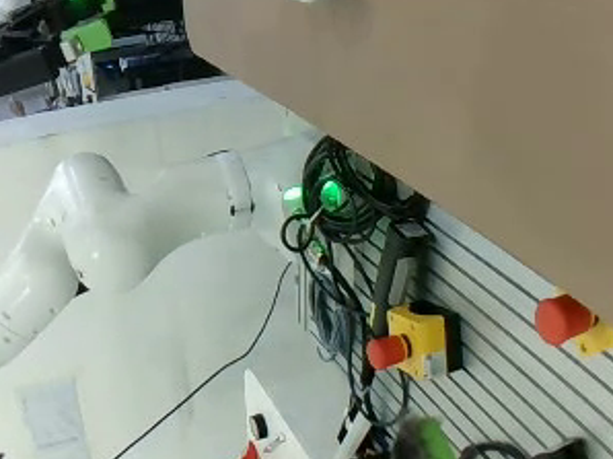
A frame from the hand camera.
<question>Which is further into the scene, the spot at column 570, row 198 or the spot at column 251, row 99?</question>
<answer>The spot at column 251, row 99, by depth.</answer>
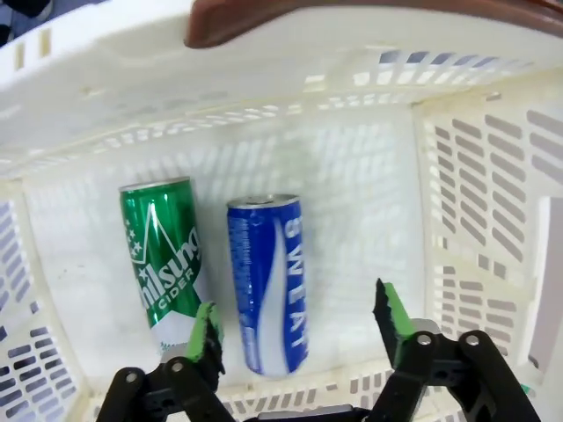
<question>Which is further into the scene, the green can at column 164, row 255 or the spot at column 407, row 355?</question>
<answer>The green can at column 164, row 255, by depth.</answer>
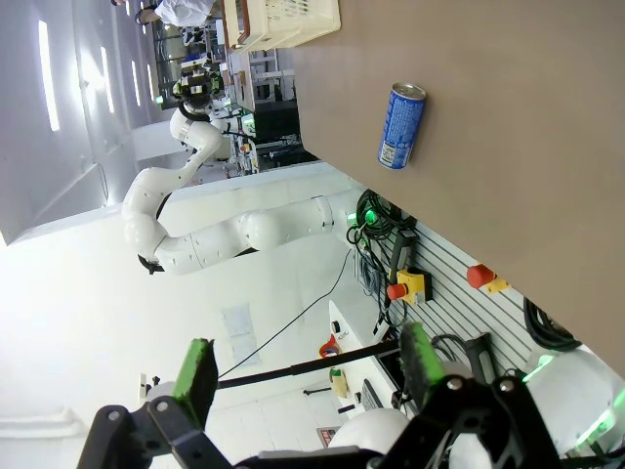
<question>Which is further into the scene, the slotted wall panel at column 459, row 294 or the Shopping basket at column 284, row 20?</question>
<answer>The slotted wall panel, by depth.</answer>
